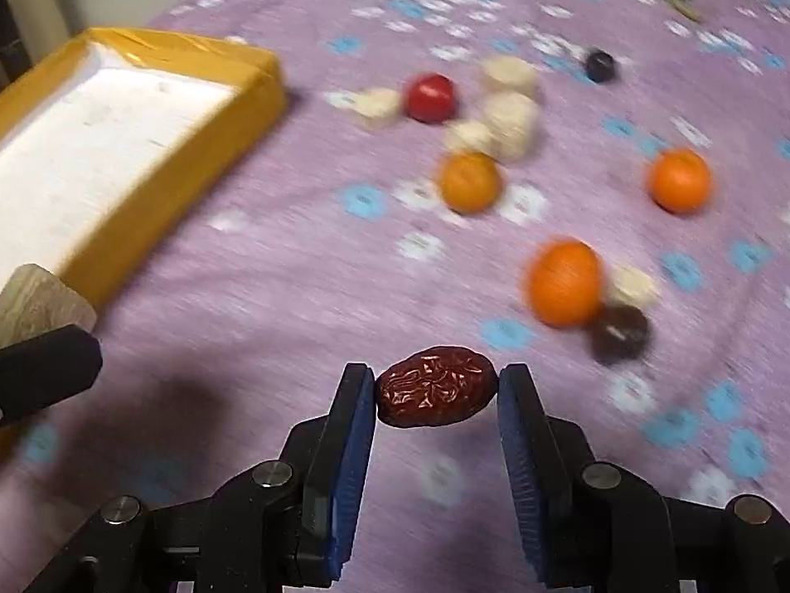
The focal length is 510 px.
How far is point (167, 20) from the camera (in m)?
0.44
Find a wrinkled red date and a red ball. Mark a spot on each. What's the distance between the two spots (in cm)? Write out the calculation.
Wrinkled red date: at (445, 383), depth ≈ 11.7 cm
Red ball: at (432, 99), depth ≈ 28.7 cm
Offset across the image ≈ 11.7 cm
Depth offset = 28.7 - 11.7 = 17.0 cm
Straight-line distance = √(offset across the image² + depth offset²) = √(11.7² + 17.0²) = 20.6 cm
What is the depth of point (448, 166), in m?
0.24
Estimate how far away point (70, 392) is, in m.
0.12
